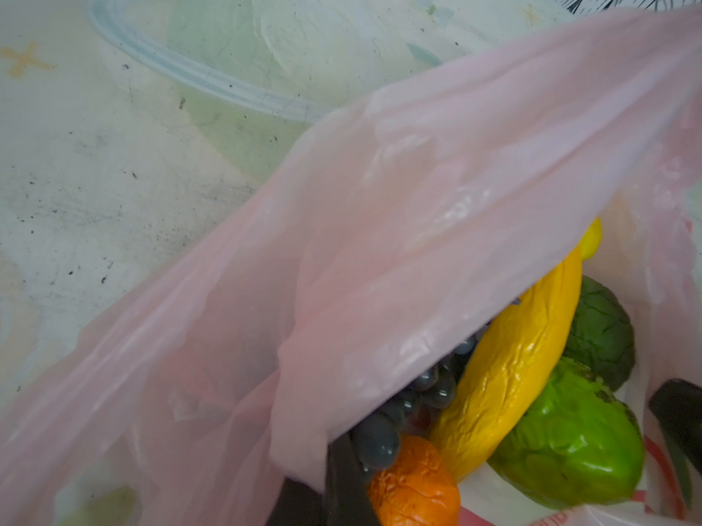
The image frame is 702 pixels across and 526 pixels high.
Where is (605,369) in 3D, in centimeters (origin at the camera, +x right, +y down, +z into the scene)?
(13.7, 5.4, 17.7)

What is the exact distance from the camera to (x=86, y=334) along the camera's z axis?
13.1 cm

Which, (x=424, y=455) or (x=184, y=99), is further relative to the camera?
(x=184, y=99)

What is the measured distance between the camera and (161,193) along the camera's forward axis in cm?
15.8

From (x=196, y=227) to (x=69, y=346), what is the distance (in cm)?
7.9

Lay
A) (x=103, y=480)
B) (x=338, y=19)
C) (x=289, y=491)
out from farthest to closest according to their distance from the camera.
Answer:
(x=338, y=19)
(x=103, y=480)
(x=289, y=491)

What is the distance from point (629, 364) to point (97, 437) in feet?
0.91

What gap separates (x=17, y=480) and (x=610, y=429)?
251 mm

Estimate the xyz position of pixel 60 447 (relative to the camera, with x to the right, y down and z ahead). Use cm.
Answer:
(-12.8, 7.6, 12.1)

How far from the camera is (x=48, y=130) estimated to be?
0.14 m

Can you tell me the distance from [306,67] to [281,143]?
0.07m

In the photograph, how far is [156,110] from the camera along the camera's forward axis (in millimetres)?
166

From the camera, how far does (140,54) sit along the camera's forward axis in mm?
169

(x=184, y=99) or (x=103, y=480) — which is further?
(x=184, y=99)

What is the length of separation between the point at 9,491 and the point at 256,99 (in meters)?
0.22

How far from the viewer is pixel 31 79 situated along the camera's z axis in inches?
5.63

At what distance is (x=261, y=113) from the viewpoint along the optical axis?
193 mm

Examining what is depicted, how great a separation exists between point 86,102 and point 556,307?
0.26m

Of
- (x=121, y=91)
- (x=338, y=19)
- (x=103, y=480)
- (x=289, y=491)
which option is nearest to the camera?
(x=289, y=491)

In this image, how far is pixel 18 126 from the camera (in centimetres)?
13.6

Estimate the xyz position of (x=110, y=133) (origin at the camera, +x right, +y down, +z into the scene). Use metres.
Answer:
(-0.136, -0.069, 0.153)

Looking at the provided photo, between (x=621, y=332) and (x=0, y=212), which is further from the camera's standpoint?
(x=621, y=332)

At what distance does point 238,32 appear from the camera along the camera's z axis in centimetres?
20.0
